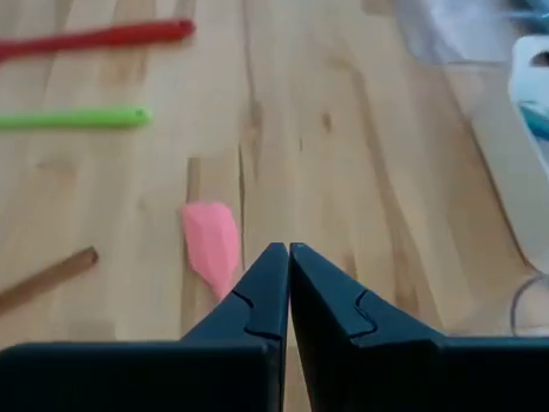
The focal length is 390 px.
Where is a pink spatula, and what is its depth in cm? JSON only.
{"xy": [211, 233], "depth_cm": 29.3}
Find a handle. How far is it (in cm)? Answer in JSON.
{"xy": [169, 30], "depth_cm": 39.0}
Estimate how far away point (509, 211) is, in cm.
32.6
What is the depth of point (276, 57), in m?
0.399
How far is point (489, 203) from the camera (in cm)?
33.7
